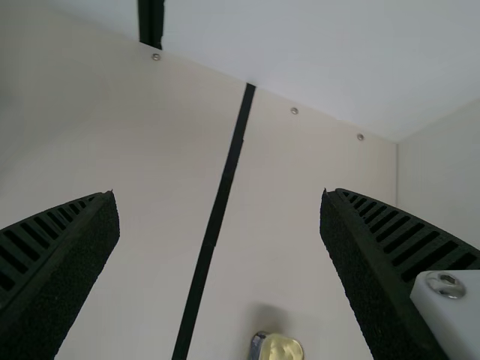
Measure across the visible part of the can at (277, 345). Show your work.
Physical size ≈ 6.2 cm
Endpoints: (250, 345), (300, 345)
Size in the image = 300 - 250 = 50 px
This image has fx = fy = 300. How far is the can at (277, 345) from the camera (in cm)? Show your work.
Depth = focal length · physical size / size in the image = 300 · 6.2 / 50 = 37.2 cm
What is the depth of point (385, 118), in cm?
53.1
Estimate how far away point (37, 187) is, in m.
0.375
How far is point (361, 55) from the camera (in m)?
0.428
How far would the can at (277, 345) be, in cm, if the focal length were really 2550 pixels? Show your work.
Depth = focal length · physical size / size in the image = 2550 · 6.2 / 50 = 316.2 cm
